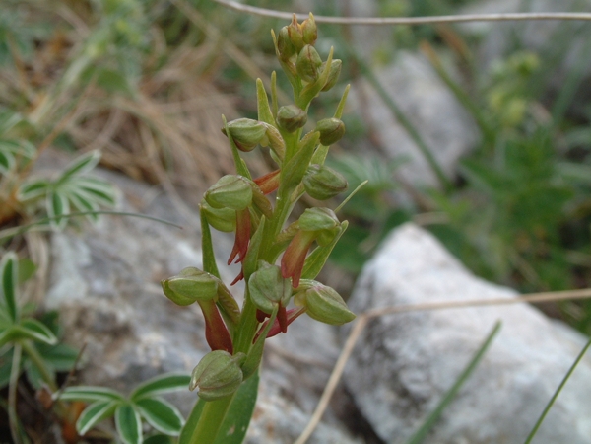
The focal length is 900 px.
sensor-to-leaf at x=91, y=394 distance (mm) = 125
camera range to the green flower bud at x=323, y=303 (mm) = 99
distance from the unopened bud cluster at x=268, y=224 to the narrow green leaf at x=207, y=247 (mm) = 7
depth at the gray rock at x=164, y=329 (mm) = 153
